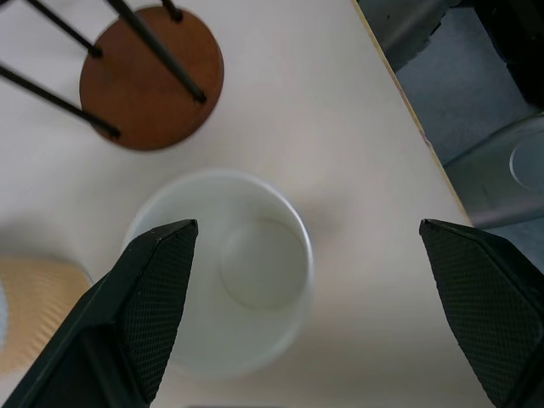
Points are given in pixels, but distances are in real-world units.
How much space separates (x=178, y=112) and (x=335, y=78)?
10.4cm

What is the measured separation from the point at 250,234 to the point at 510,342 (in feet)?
0.510

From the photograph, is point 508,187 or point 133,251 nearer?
point 133,251

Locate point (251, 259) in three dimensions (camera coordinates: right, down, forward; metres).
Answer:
(-0.013, 0.033, 0.206)

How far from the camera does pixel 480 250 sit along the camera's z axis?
0.243ft

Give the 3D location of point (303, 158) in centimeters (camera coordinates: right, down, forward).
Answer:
(1.9, -2.9, 20.9)

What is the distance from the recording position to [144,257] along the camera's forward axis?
71 mm

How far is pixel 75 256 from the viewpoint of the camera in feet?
0.750

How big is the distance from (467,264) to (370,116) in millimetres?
145

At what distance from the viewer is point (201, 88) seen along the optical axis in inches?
8.65

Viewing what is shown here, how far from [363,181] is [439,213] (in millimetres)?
47

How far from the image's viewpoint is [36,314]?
162 mm

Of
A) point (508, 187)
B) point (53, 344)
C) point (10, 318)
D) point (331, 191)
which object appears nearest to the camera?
point (53, 344)

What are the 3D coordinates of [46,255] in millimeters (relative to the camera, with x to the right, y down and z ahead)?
(-158, 35, 232)

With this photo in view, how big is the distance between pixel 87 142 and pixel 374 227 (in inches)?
8.00

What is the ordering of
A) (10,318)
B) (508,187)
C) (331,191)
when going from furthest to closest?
(508,187), (331,191), (10,318)

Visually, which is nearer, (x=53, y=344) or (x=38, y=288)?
(x=53, y=344)

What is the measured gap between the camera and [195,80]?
0.221 meters

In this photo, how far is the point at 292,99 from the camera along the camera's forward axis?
0.704ft

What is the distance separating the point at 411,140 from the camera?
0.655 feet

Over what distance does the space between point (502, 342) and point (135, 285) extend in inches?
2.91

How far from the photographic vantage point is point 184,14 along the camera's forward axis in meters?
0.229

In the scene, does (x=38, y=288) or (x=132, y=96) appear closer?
(x=38, y=288)
